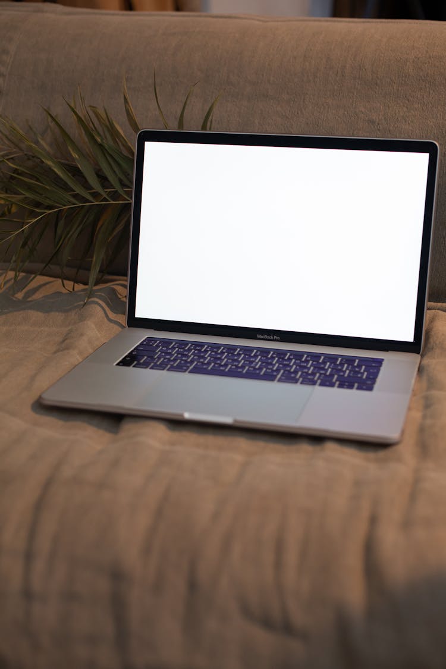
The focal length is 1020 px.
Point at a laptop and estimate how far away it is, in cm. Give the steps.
Pixel: (270, 285)
Opposite edges: (43, 402), (433, 197)
Size in pixels = sqrt((433 - 43)^2 + (402 - 197)^2) = 441 px
Actual size: about 47.1 cm
Depth = focal length * actual size / size in pixels = 1020 * 47.1 / 441 = 108.9 cm
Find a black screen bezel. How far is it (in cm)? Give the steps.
Pixel: (284, 143)
Opposite edges: (132, 223), (429, 242)
Size in pixels = sqrt((429 - 132)^2 + (242 - 223)^2) = 298 px
Actual size: about 32.1 cm
Depth = focal length * actual size / size in pixels = 1020 * 32.1 / 298 = 109.9 cm
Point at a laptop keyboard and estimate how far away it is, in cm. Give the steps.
Pixel: (256, 363)
Opposite edges: (116, 363), (378, 373)
Size in pixels = sqrt((378 - 116)^2 + (373 - 363)^2) = 262 px
Actual size: about 27.0 cm
Depth = focal length * actual size / size in pixels = 1020 * 27.0 / 262 = 105.1 cm
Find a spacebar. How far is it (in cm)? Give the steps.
Pixel: (233, 374)
Opposite edges: (189, 370), (276, 377)
Size in pixels = sqrt((276 - 189)^2 + (377 - 370)^2) = 87 px
Actual size: about 8.7 cm
Depth = focal length * actual size / size in pixels = 1020 * 8.7 / 87 = 102.0 cm
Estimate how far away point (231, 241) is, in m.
1.12
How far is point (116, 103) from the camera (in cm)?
130.7
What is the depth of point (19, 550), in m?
0.84
